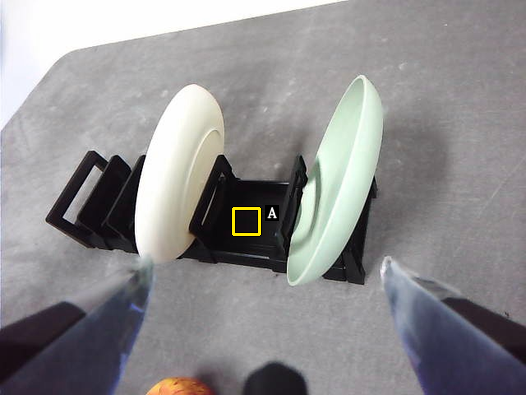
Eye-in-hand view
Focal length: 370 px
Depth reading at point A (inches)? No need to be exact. 18
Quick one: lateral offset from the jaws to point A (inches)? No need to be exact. 1 to the left
